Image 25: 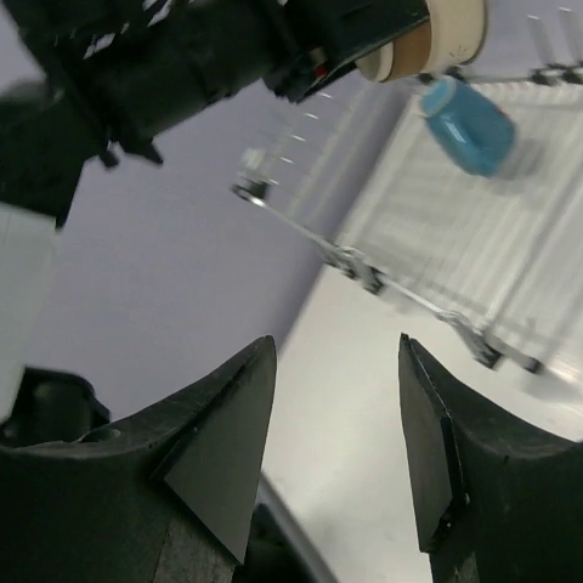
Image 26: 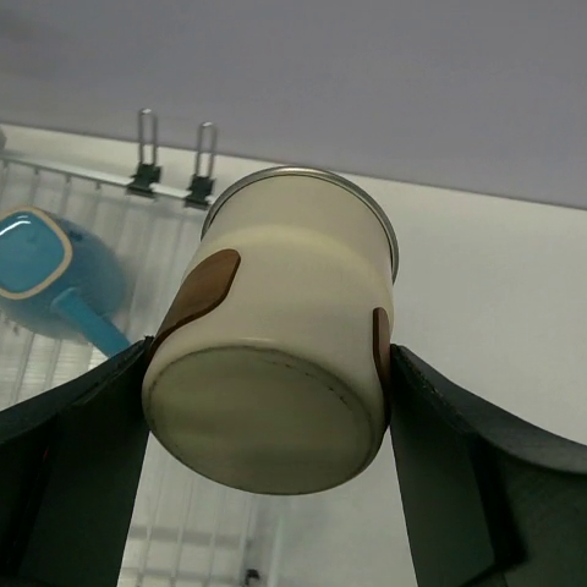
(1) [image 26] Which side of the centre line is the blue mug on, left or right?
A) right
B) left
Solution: B
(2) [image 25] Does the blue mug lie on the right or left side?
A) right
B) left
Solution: A
